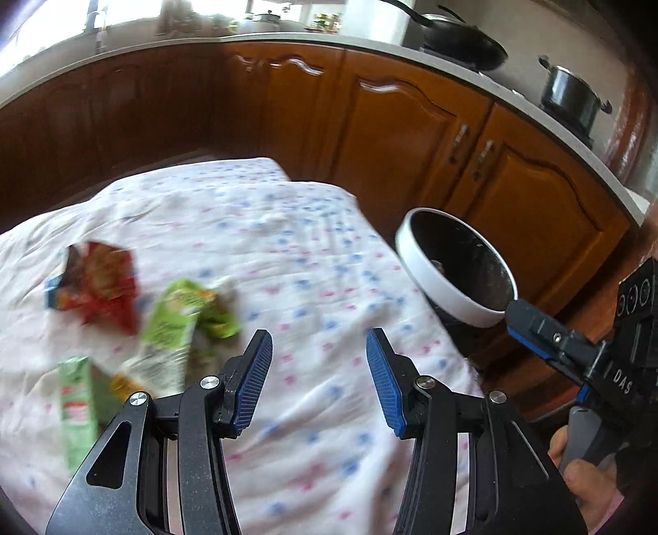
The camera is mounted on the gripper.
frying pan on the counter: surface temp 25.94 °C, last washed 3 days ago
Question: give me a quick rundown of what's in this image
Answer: A kitchen seen from a gripper camera, with some colorful packages on a cloth-covered surface, a bin in front of wooden cabinets, cookware on the counter above, and a hand and a second gripper device at the right.

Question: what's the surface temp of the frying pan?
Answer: 25.94 °C

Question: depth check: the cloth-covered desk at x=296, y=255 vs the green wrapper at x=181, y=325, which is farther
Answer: The cloth-covered desk.

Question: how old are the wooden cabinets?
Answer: Can't tell the cabinets' age from a photo.

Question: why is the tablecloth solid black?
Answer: It isn't black, it's white with small pink and blue marks.

